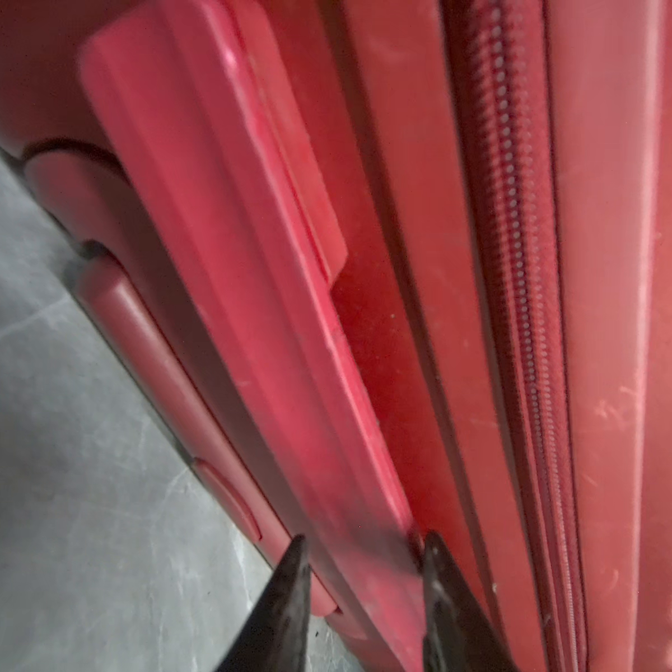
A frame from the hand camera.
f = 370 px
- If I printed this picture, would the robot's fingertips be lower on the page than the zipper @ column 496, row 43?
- yes
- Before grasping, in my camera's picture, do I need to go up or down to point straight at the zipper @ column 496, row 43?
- up
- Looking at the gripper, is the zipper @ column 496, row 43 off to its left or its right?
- right
